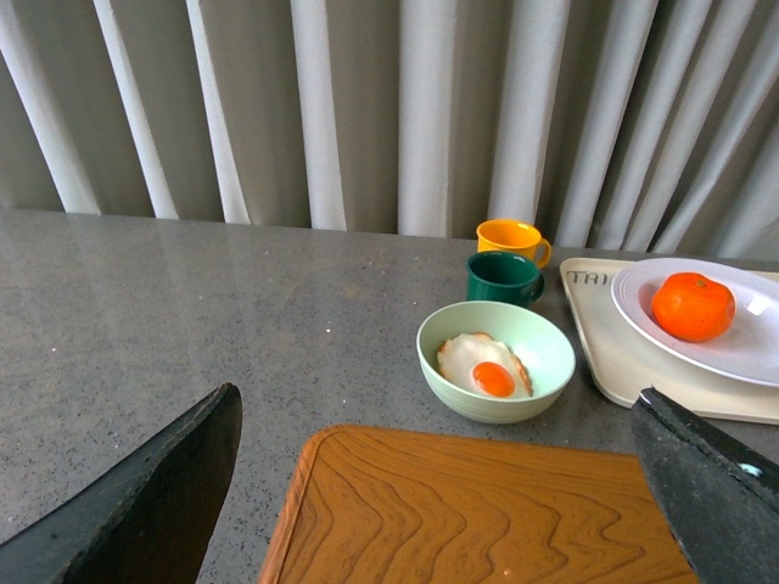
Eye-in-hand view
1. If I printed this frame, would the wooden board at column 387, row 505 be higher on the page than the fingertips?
no
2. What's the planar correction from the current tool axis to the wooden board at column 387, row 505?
left 0.010 m, down 0.214 m
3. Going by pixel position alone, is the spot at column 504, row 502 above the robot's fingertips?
no
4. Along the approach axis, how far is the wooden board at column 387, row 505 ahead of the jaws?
0.135 m
